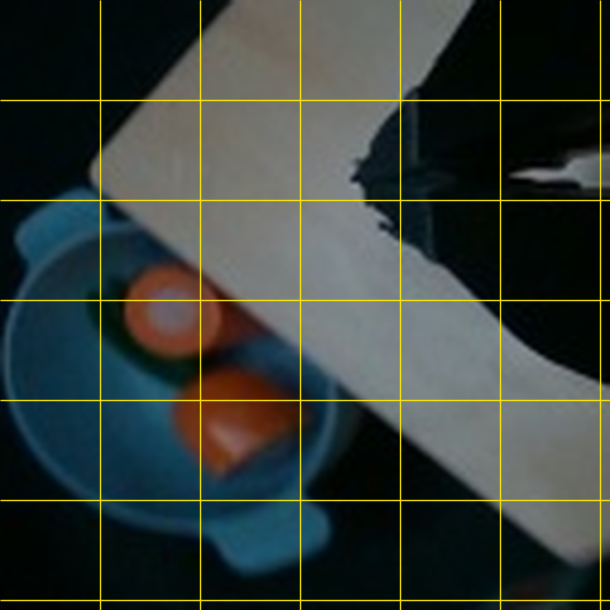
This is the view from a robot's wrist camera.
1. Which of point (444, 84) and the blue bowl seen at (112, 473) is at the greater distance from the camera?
The blue bowl seen at (112, 473).
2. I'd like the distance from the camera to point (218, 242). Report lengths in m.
About 0.203 metres.
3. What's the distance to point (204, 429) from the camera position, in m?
About 0.312 metres.
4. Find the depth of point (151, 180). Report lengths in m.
About 0.208 metres.
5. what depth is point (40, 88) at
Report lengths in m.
About 0.408 metres.
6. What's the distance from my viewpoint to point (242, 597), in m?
About 0.368 metres.
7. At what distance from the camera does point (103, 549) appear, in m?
About 0.405 metres.
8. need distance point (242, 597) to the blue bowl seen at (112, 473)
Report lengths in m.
About 0.083 metres.
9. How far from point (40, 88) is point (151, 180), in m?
About 0.230 metres.
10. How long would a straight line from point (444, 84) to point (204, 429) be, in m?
About 0.228 metres.
